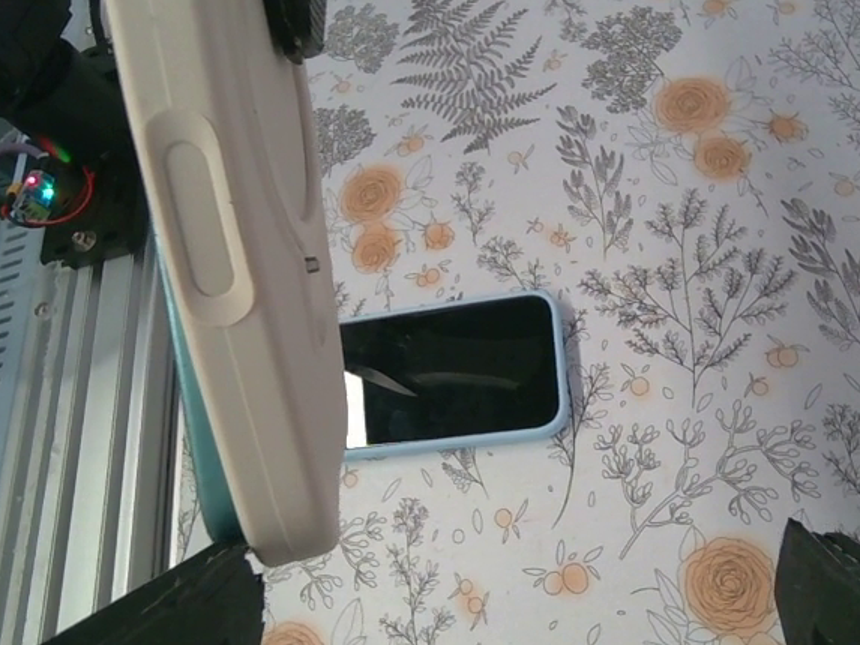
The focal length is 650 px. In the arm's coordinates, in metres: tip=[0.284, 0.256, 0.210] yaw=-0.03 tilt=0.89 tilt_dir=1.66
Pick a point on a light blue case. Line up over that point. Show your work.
Light blue case: pixel (521, 435)
Going straight down, the gripper lands at: (605, 623)
Error right in the image ≈ -0.034 m
Error up in the image ≈ 0.081 m
Image right, in the arm's axes = (cos(yaw), sin(yaw)) = (cos(-0.03), sin(-0.03)) = (1.000, -0.030)
Image up, in the arm's axes = (-sin(yaw), cos(yaw)) = (0.030, 1.000)
Move = error right × image right + error up × image up = -0.034 × (1.000, -0.030) + 0.081 × (0.030, 1.000) = (-0.032, 0.082) m
Target = tip + move = (0.284, 0.256) + (-0.032, 0.082) = (0.252, 0.338) m
Length of the move = √((-0.032)² + 0.082²) = 0.088 m
Lined up already (within 0.02 m)? 0.088 ≥ 0.02, so no
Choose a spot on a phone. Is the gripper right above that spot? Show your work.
Phone: pixel (455, 372)
Going straight down, the gripper lands at: (605, 623)
Error right in the image ≈ -0.067 m
Error up in the image ≈ 0.115 m
Image right, in the arm's axes = (cos(yaw), sin(yaw)) = (cos(-0.03), sin(-0.03)) = (1.000, -0.030)
Image up, in the arm's axes = (-sin(yaw), cos(yaw)) = (0.030, 1.000)
Move = error right × image right + error up × image up = -0.067 × (1.000, -0.030) + 0.115 × (0.030, 1.000) = (-0.064, 0.117) m
Target = tip + move = (0.284, 0.256) + (-0.064, 0.117) = (0.220, 0.373) m
Length of the move = √((-0.064)² + 0.117²) = 0.133 m
Lined up (within 0.02 m)? 0.133 ≥ 0.02, so no
